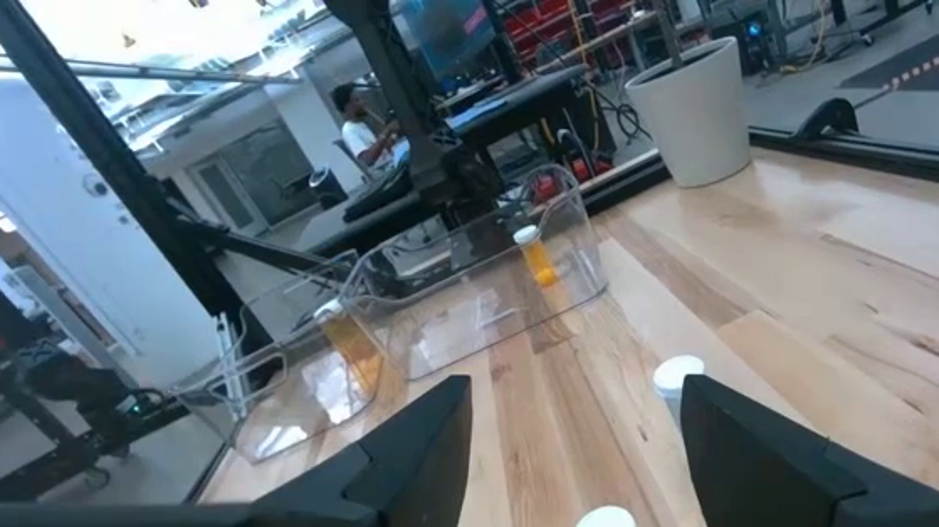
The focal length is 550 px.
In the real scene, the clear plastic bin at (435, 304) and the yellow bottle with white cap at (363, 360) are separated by one hundred fourteen millimetres, point to point.
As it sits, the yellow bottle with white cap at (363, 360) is ninety-eight millimetres tall.
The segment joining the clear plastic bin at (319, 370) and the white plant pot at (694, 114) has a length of five hundred eleven millimetres.
